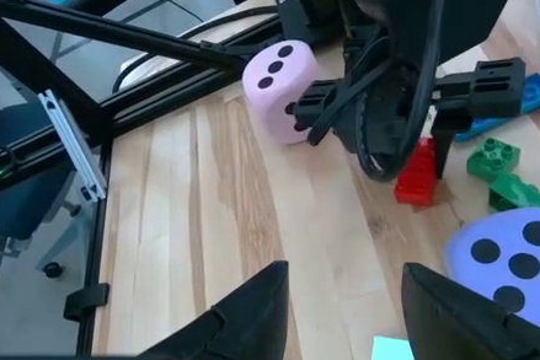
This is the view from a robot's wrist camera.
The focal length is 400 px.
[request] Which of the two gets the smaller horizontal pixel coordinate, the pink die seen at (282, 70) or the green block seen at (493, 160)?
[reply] the pink die
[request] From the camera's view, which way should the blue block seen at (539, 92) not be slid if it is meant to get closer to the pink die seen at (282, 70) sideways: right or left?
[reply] right
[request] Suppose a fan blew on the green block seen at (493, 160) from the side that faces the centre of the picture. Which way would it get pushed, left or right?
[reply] right
